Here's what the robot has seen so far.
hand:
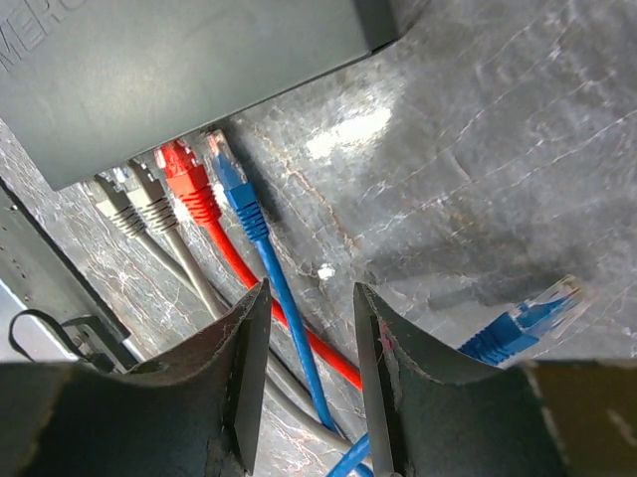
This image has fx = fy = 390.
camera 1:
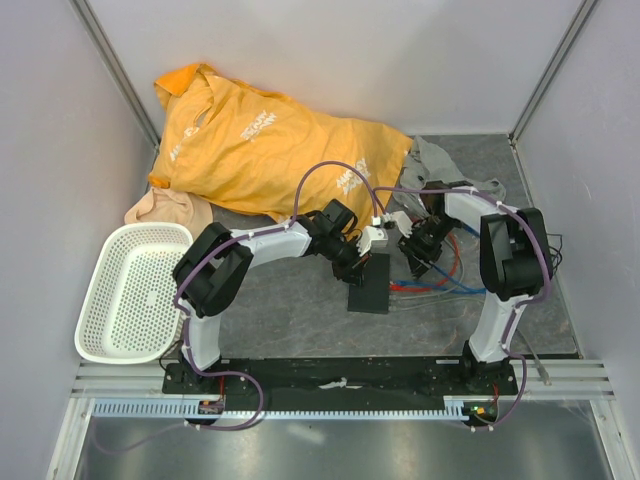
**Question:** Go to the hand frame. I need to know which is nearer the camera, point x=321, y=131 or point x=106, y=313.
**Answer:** Point x=321, y=131.

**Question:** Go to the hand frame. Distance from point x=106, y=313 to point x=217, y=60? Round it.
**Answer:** Around 0.25 meters.

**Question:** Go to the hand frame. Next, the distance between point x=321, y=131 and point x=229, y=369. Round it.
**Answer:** Around 0.08 meters.

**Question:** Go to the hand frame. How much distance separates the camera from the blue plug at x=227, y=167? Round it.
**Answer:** Around 0.14 meters.

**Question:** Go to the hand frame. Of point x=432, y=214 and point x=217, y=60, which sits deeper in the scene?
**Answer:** Point x=432, y=214.

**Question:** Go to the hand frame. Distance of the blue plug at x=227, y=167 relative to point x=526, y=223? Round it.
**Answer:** Around 0.10 meters.

